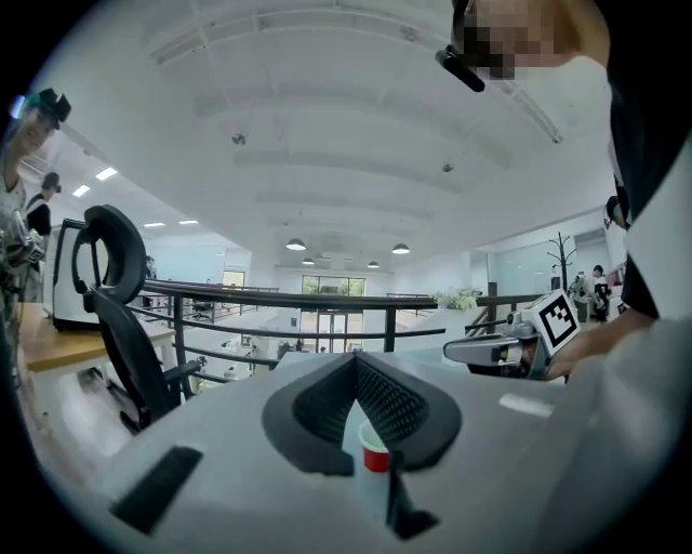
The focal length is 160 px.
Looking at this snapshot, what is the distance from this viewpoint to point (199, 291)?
0.785m

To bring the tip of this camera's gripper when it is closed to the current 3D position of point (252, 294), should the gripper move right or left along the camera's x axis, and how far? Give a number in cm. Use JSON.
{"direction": "left", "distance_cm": 56.6}

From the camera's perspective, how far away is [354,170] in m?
3.319

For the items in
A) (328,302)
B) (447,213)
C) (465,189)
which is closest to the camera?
(328,302)

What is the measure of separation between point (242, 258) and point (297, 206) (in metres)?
2.581

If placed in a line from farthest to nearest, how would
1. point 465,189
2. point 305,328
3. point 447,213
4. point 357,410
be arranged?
point 305,328 > point 447,213 > point 465,189 > point 357,410

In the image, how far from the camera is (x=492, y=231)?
10.266 feet

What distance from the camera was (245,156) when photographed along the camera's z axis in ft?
8.603

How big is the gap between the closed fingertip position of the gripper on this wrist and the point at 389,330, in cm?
95.4

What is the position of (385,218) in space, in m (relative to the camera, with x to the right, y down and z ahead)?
(1.154, -1.899, 5.313)

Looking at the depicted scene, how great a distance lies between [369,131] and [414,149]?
3.147 ft

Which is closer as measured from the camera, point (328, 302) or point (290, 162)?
point (328, 302)

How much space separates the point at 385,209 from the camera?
4.835 metres

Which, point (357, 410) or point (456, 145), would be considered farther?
point (456, 145)

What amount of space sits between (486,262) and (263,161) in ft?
22.097

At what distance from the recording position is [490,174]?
2.684 metres

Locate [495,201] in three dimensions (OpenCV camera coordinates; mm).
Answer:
(3430, -1720, 2948)

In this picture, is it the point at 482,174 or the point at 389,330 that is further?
the point at 482,174

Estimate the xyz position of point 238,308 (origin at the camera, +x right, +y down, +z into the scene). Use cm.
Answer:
(-346.8, 107.4, 439.2)

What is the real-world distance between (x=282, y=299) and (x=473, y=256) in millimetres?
6003

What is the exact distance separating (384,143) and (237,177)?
3338mm

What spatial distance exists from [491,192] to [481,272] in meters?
2.606

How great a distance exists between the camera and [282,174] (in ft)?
11.087

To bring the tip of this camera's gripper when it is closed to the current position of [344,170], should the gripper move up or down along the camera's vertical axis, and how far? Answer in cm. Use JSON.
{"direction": "up", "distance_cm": 239.0}

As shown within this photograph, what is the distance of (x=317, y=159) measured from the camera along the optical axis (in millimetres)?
2995

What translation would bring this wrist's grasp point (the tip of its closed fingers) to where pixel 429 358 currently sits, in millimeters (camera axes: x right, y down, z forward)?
(356, 341, 559)

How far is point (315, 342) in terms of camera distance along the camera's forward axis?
24.219 ft
